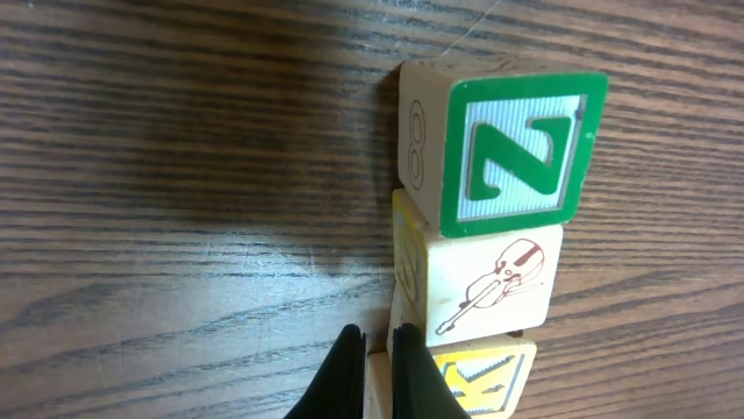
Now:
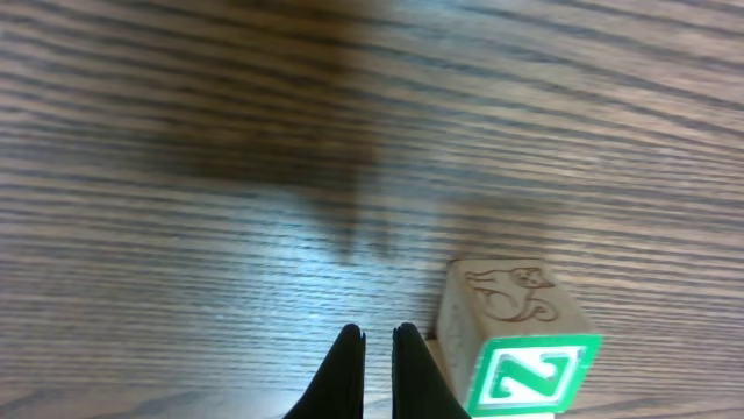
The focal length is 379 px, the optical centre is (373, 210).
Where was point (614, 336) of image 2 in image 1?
[621, 182]
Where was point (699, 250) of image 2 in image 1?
[714, 50]
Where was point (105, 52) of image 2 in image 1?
out of view
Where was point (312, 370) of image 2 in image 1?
[257, 241]
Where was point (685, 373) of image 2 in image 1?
[696, 234]
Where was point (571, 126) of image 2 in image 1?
out of view
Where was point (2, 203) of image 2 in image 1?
out of view
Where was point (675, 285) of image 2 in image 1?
[688, 104]
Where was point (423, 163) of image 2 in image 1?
out of view
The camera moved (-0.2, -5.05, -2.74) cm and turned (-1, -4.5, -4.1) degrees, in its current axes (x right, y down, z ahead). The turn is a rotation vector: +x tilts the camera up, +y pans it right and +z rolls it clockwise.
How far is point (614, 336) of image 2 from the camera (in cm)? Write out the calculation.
In image 1: (621, 182)
Lens distortion: small
With the camera's turn undone = (621, 182) rotated by (1, 4.5, 4.1) degrees = (668, 194)
Disparity in y = 194 - 336 = -142 px
Pixels from centre = 194 - 210 = -16 px
Depth = (focal length · move down - pixels from centre · move ahead) / disparity = (379 · (-5.05) - (-16) · (-2.74)) / (-142) = (-1913.95 - 43.84) / (-142) = -1957.79 / (-142) = 13.8 cm
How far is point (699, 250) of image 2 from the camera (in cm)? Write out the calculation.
In image 1: (714, 50)
Lens distortion: small
With the camera's turn undone = (714, 50) rotated by (1, 4.5, 4.1) degrees = (787, 57)
Disparity in y = 57 - 250 = -193 px
Pixels from centre = 57 - 210 = -153 px
Depth = (focal length · move down - pixels from centre · move ahead) / disparity = (379 · (-5.05) - (-153) · (-2.74)) / (-193) = (-1913.95 - 419.22) / (-193) = -2333.17 / (-193) = 12.1 cm
